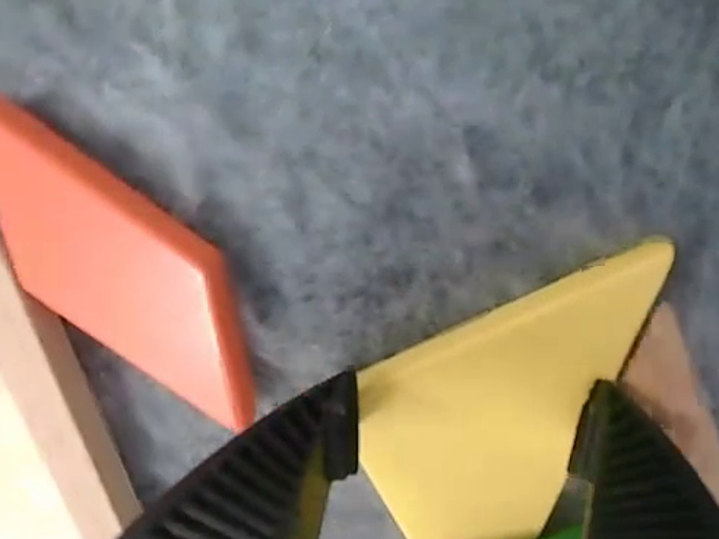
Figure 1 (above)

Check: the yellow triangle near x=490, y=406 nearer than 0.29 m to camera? Yep.
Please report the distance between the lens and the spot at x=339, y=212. Approx. 0.119 m.
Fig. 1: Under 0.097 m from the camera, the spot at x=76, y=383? Nope.
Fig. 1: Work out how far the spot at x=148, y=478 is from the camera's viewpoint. Approx. 0.139 m.
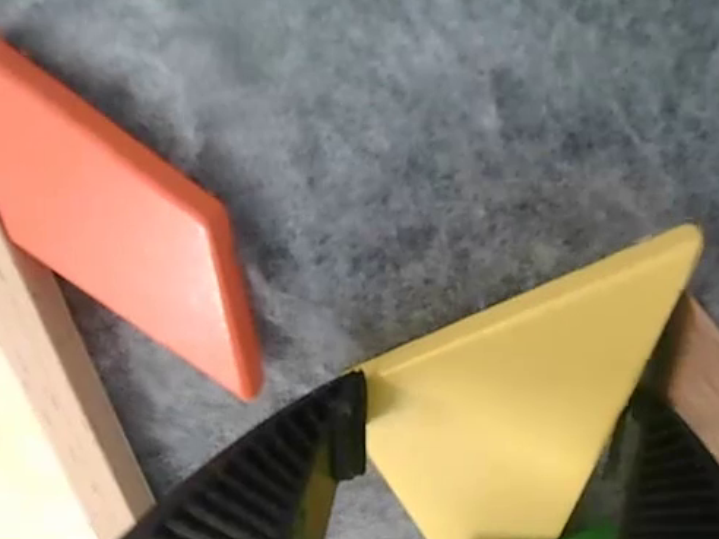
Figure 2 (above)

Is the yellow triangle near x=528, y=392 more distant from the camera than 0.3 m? Nope.
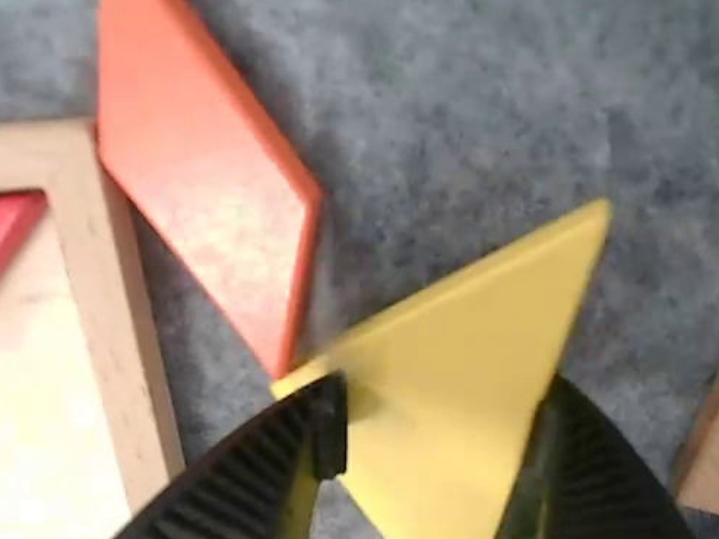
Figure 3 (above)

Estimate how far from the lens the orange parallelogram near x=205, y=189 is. Approx. 0.107 m.
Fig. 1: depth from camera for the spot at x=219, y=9 Approx. 0.109 m.
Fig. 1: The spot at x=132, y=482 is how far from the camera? Approx. 0.140 m.
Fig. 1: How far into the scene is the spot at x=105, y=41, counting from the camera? Approx. 0.112 m.
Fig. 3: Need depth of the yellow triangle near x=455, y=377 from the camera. Approx. 0.115 m.
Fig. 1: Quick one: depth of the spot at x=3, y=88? Approx. 0.116 m.
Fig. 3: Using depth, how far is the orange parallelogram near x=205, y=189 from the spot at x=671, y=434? Approx. 0.099 m.
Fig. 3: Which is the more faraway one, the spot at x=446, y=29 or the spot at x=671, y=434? The spot at x=671, y=434.
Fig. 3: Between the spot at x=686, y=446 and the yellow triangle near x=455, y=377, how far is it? Approx. 0.053 m.
